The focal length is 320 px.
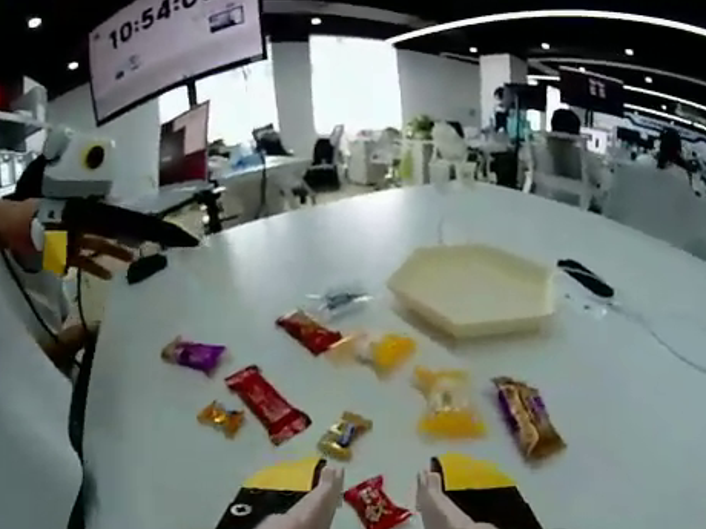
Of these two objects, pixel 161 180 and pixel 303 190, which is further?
pixel 303 190

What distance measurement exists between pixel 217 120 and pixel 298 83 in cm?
135.5

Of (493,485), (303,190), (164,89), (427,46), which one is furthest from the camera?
(427,46)

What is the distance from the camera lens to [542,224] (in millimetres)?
667

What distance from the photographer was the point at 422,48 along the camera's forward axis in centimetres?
492.7

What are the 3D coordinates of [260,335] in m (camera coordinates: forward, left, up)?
(0.361, 0.109, -0.080)

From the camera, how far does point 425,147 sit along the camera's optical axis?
12.293 feet

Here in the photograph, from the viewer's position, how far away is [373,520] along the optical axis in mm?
151

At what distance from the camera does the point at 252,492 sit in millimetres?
71

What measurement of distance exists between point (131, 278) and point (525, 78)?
678.7 cm

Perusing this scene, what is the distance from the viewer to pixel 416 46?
4.88 m

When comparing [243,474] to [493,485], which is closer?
[493,485]

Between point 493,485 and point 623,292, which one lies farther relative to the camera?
point 623,292

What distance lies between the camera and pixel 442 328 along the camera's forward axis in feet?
1.11

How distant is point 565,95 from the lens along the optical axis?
6.700 ft

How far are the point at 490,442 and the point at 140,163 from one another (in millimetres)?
4568

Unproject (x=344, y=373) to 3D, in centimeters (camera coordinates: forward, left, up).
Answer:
(29.4, 0.9, -10.2)

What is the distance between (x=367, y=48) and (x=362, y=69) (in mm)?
436

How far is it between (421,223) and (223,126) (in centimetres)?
453.5

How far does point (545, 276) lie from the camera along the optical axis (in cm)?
38.4

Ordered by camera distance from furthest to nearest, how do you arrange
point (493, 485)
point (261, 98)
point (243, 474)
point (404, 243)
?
1. point (261, 98)
2. point (404, 243)
3. point (243, 474)
4. point (493, 485)

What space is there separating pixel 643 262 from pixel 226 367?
29.53 inches

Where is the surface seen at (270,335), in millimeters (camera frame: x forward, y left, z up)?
(359, 95, -79)
